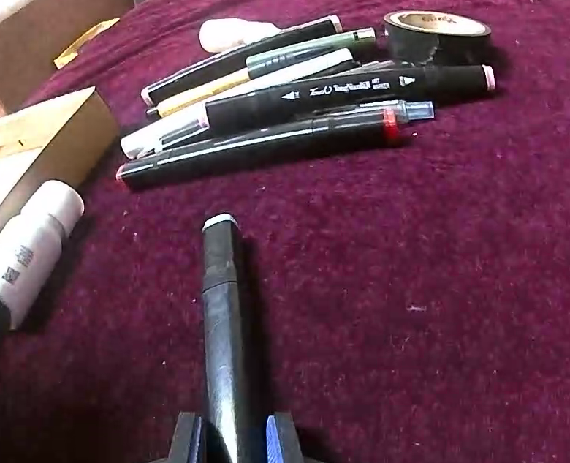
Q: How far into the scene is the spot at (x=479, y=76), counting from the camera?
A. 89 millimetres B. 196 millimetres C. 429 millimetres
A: B.
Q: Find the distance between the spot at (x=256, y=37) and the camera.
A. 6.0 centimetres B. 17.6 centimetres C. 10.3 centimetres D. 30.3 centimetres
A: D.
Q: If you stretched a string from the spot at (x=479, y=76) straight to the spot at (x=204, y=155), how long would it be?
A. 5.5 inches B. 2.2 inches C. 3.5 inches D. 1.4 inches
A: A.
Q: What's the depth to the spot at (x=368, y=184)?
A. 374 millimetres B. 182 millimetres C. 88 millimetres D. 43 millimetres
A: B.
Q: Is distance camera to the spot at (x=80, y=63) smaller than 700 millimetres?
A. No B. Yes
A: B.
